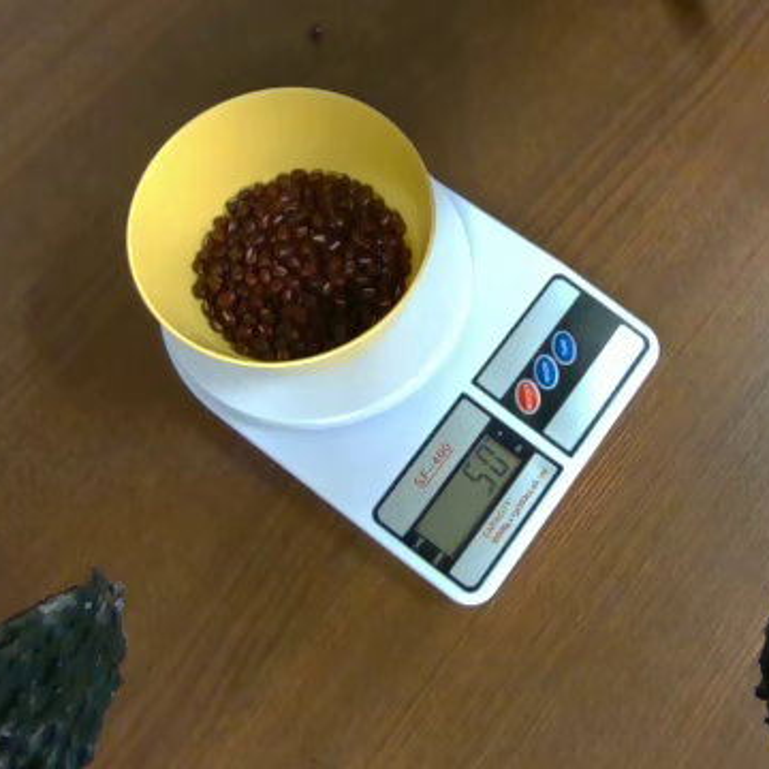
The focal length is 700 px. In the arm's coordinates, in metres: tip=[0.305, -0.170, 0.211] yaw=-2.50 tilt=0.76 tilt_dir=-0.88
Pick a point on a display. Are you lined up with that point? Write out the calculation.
Display: at (479, 481)
Going straight down, the gripper lands at: (474, 613)
Error right in the picture: about 0.003 m
Error up in the picture: about 0.055 m
Picture right, in the arm's axes = (cos(yaw), sin(yaw)) = (cos(-2.50), sin(-2.50)) = (-0.801, -0.598)
Picture up, in the arm's axes = (-sin(yaw), cos(yaw)) = (0.598, -0.801)
Move = error right * picture right + error up * picture up = 0.003 * (-0.801, -0.598) + 0.055 * (0.598, -0.801) = (0.030, -0.046) m
New position = tip + move = (0.305, -0.170) + (0.030, -0.046) = (0.335, -0.216) m
Distance to move = sqrt(0.030^2 + (-0.046)^2) = 0.055 m
Lined up (within 0.02 m)? 0.055 >= 0.02, so no
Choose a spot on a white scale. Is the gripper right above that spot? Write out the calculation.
White scale: at (441, 434)
Going straight down, the gripper lands at: (474, 613)
Error right in the picture: about -0.015 m
Error up in the picture: about 0.076 m
Picture right, in the arm's axes = (cos(yaw), sin(yaw)) = (cos(-2.50), sin(-2.50)) = (-0.801, -0.598)
Picture up, in the arm's axes = (-sin(yaw), cos(yaw)) = (0.598, -0.801)
Move = error right * picture right + error up * picture up = -0.015 * (-0.801, -0.598) + 0.076 * (0.598, -0.801) = (0.057, -0.052) m
New position = tip + move = (0.305, -0.170) + (0.057, -0.052) = (0.362, -0.222) m
Distance to move = sqrt(0.057^2 + (-0.052)^2) = 0.077 m
Lined up (within 0.02 m)? 0.077 >= 0.02, so no
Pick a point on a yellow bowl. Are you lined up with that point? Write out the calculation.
Yellow bowl: at (285, 129)
Going straight down, the gripper lands at: (474, 613)
Error right in the picture: about -0.081 m
Error up in the picture: about 0.198 m
Picture right, in the arm's axes = (cos(yaw), sin(yaw)) = (cos(-2.50), sin(-2.50)) = (-0.801, -0.598)
Picture up, in the arm's axes = (-sin(yaw), cos(yaw)) = (0.598, -0.801)
Move = error right * picture right + error up * picture up = -0.081 * (-0.801, -0.598) + 0.198 * (0.598, -0.801) = (0.183, -0.110) m
New position = tip + move = (0.305, -0.170) + (0.183, -0.110) = (0.488, -0.280) m
Distance to move = sqrt(0.183^2 + (-0.110)^2) = 0.214 m
Lined up (within 0.02 m)? 0.214 >= 0.02, so no
